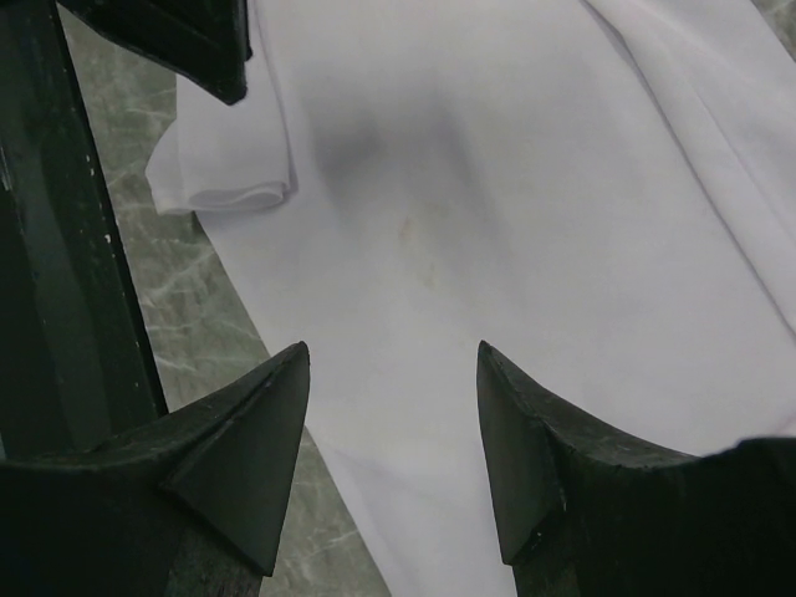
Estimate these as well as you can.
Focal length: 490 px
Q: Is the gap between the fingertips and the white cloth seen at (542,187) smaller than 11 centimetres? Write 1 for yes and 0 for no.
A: 0
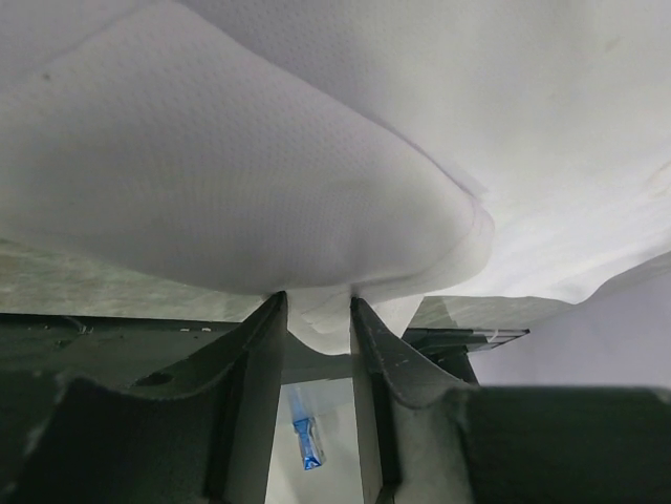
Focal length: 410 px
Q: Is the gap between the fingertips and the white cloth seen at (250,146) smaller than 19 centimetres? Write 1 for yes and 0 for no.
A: 1
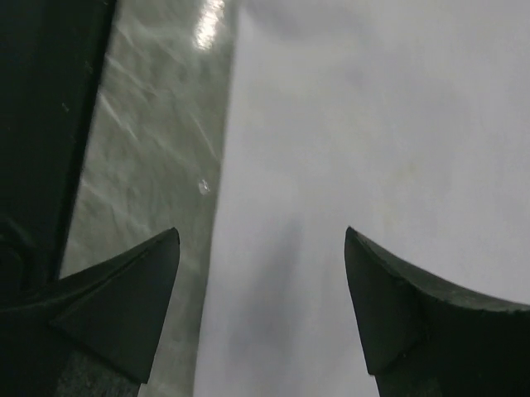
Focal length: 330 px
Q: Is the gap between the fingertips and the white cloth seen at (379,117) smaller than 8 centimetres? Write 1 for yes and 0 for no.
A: 0
